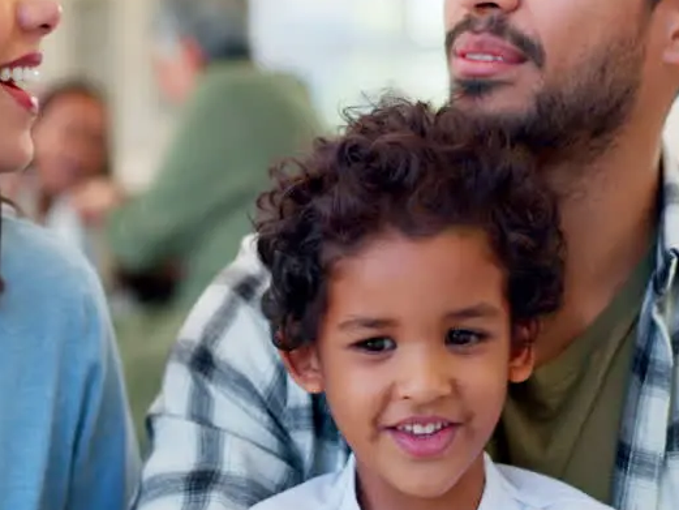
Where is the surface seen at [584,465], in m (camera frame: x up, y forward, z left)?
(-0.17, 1.41, -0.20)

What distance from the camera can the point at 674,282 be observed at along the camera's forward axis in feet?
4.70

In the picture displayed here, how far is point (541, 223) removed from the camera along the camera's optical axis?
1.31m

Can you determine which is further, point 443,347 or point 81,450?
point 81,450

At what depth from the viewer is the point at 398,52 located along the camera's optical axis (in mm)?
8544

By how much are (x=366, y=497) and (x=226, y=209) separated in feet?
6.46

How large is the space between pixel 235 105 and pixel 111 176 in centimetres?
110

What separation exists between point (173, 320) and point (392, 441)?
219 centimetres

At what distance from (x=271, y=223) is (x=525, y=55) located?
0.87ft

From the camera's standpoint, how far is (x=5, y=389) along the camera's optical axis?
1483mm

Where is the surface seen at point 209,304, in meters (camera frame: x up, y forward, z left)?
(-0.04, 1.46, 0.11)

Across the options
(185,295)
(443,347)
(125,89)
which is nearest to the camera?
(443,347)

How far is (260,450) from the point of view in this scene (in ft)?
4.65

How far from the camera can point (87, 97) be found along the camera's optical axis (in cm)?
418

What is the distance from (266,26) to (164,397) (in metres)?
7.32

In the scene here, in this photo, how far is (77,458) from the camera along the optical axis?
155 centimetres

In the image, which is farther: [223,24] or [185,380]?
[223,24]

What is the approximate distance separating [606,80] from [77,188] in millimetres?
2812

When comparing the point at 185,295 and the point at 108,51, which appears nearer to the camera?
the point at 185,295

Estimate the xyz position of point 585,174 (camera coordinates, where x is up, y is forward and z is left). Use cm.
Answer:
(7, 148, -21)

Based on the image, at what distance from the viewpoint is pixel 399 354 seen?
1.25 m

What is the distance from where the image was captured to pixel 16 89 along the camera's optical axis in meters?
1.46

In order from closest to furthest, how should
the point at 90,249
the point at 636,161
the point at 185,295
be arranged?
the point at 636,161
the point at 185,295
the point at 90,249
